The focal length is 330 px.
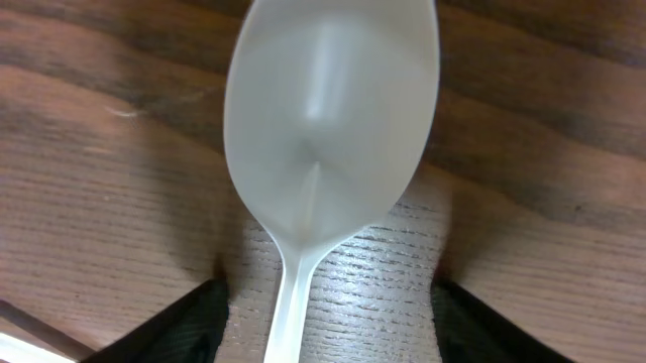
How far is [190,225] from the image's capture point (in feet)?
0.282

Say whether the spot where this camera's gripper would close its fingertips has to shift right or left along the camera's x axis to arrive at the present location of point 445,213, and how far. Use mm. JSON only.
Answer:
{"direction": "right", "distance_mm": 31}

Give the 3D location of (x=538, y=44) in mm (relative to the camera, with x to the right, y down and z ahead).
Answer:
(42, -27, 63)

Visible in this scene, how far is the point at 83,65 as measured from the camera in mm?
67

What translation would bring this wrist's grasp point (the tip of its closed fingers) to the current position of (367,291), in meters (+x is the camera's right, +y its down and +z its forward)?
(0.013, -0.002, 0.001)

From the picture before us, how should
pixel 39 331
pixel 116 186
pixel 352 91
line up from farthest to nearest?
pixel 39 331, pixel 116 186, pixel 352 91

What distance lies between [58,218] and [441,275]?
10.5 centimetres

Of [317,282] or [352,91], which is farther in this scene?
[317,282]

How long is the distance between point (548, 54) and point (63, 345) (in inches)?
6.44

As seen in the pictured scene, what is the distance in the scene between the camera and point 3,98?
0.071 metres

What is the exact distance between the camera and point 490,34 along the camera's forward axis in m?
0.063

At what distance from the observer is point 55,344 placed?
111 mm

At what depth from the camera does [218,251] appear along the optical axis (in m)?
0.090

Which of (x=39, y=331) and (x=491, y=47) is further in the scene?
(x=39, y=331)

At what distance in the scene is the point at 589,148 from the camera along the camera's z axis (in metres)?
0.073

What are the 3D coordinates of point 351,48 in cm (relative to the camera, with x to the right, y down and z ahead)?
(0.4, -2.3, 5.7)

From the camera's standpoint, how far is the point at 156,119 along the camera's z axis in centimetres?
7.2

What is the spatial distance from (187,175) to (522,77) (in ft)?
0.253

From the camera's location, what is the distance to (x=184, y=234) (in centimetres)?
8.7

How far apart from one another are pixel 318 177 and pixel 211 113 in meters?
0.027

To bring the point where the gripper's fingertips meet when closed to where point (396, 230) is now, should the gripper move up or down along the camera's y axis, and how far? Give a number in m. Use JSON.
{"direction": "up", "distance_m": 0.021}

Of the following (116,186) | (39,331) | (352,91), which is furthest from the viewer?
(39,331)

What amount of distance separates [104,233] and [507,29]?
107 millimetres

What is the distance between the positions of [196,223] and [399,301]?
2.46 inches

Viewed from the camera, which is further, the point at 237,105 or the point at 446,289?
the point at 446,289

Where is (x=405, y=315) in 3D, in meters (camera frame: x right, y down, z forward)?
(0.024, 0.041, 0.101)

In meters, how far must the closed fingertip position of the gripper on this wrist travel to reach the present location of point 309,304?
0.007
